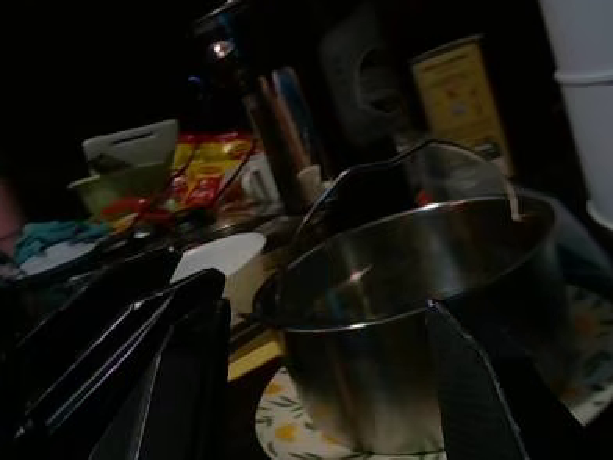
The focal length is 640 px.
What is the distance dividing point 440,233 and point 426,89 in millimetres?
299

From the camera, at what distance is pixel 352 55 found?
600 millimetres

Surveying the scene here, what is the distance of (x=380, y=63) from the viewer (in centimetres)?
61.5

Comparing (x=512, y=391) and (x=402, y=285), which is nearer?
(x=512, y=391)

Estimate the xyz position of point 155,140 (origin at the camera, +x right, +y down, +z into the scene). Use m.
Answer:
(-0.263, -0.157, 1.093)

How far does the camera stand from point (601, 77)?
364 mm

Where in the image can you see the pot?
[416, 316]

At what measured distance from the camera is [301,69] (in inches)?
23.24

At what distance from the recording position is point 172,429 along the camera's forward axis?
73mm

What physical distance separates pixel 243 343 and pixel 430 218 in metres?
0.16

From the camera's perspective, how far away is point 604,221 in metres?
0.41

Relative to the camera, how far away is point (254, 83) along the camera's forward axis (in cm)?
58.7

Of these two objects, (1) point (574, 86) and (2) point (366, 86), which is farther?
(2) point (366, 86)

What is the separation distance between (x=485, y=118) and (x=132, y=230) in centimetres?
63.1

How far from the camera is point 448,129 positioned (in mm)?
632

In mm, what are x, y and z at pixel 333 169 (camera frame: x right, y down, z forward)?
(25, -58, 612)

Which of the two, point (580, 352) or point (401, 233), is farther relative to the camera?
point (401, 233)
